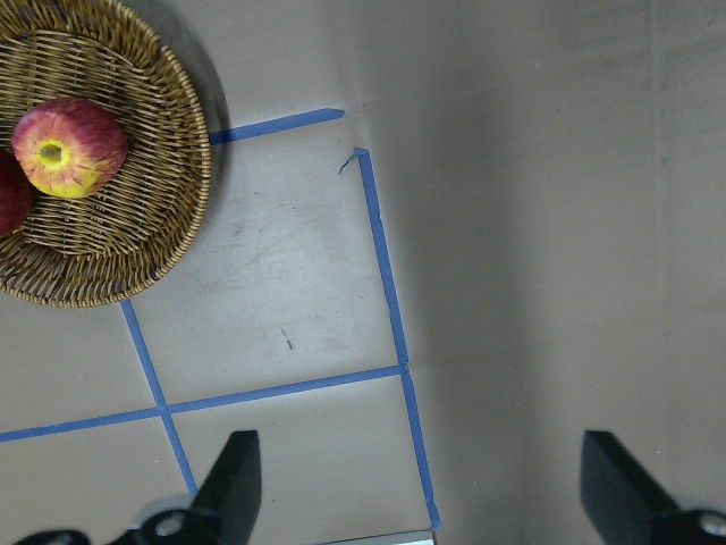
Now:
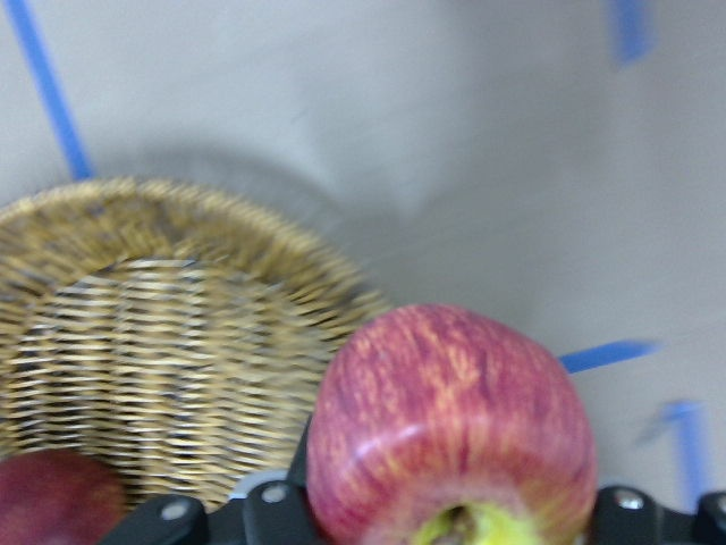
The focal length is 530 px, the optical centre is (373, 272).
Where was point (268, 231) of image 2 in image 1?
[115, 10]
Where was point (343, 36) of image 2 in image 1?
out of view
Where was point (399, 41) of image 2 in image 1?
out of view
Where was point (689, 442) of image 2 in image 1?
[365, 176]
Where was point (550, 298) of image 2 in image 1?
[284, 77]
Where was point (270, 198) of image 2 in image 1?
out of view
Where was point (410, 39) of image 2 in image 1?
out of view
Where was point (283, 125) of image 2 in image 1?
out of view
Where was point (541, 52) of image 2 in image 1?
out of view
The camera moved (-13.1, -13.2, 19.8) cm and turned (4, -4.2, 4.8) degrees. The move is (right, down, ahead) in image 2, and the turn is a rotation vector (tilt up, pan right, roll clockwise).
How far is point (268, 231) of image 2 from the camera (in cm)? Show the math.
Match in image 1: (115, 10)
Lens distortion: small
With the camera's turn undone = (115, 10) rotated by (-4, 4.2, -4.8) degrees = (150, 81)
Shift in y = 81 - 231 = -150 px
Pixels from centre = 81 - 272 = -191 px
Depth = (focal length · move down - pixels from centre · move ahead) / shift = (530 · (-13.2) - (-191) · 19.8) / (-150) = (-6996 - (-3781.8)) / (-150) = -3214.2 / (-150) = 21.4 cm
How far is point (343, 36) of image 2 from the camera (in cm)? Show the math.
Match in image 1: out of view, so can't triangulate
Estimated depth ≈ 21.6 cm
